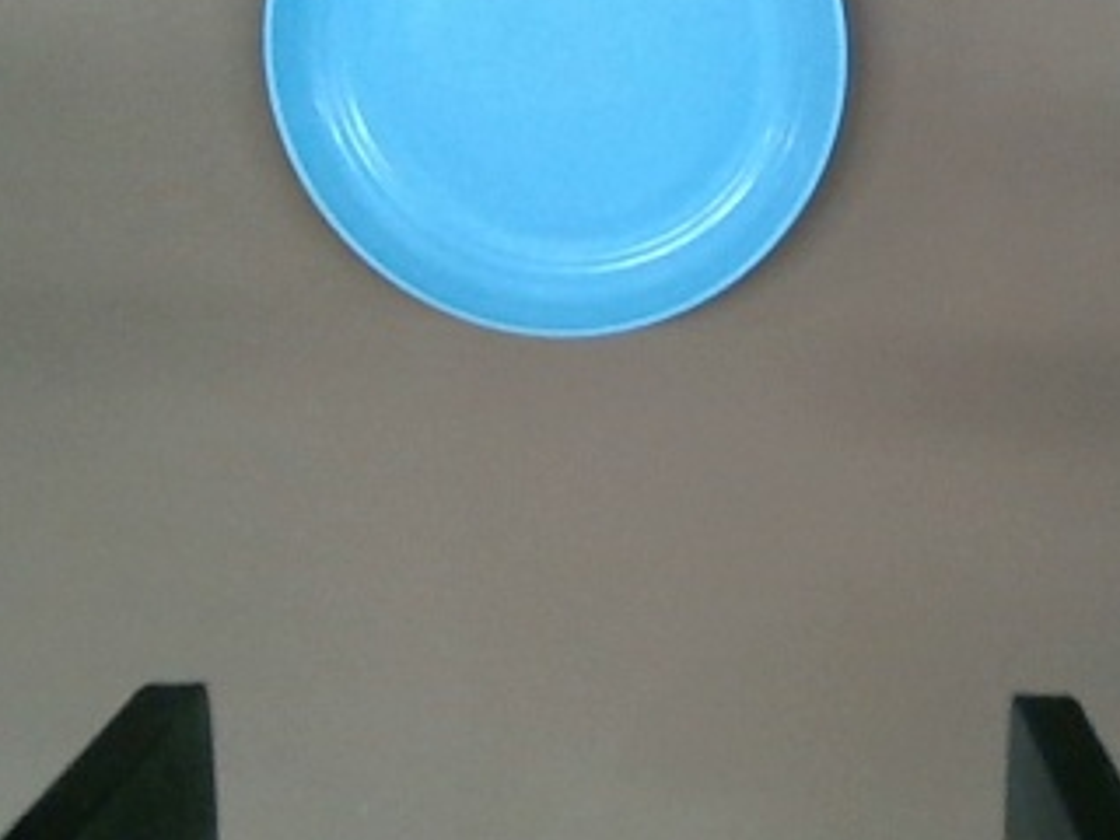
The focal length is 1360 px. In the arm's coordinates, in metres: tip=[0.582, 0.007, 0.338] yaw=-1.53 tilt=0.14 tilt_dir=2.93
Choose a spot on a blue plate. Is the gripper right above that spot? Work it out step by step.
Blue plate: at (558, 8)
Going straight down, the gripper lands at: (705, 167)
Error right in the image ≈ -0.051 m
Error up in the image ≈ 0.057 m
Image right, in the arm's axes = (cos(yaw), sin(yaw)) = (cos(-1.53), sin(-1.53)) = (0.041, -0.999)
Image up, in the arm's axes = (-sin(yaw), cos(yaw)) = (0.999, 0.041)
Move = error right × image right + error up × image up = -0.051 × (0.041, -0.999) + 0.057 × (0.999, 0.041) = (0.055, 0.053) m
Goal = tip + move = (0.582, 0.007) + (0.055, 0.053) = (0.637, 0.060) m
Distance to move = √(0.055² + 0.053²) = 0.076 m
Lined up (within 0.02 m)? 0.076 ≥ 0.02, so no
